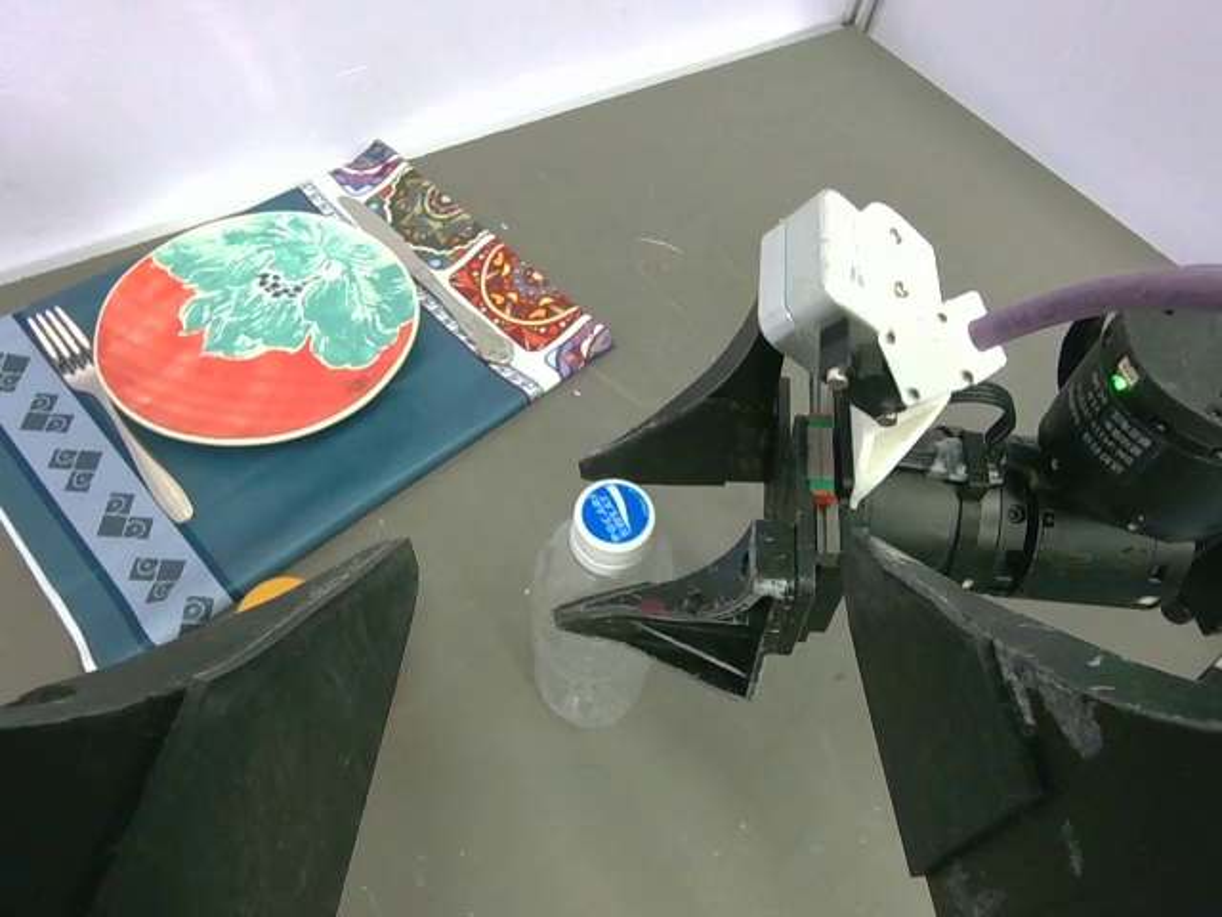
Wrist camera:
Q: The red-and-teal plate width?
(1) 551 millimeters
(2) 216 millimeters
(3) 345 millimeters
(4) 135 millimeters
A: 2
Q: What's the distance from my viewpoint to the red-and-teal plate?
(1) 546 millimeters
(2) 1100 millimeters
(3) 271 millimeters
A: 1
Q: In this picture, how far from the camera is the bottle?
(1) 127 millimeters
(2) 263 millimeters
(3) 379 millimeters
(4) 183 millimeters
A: 2
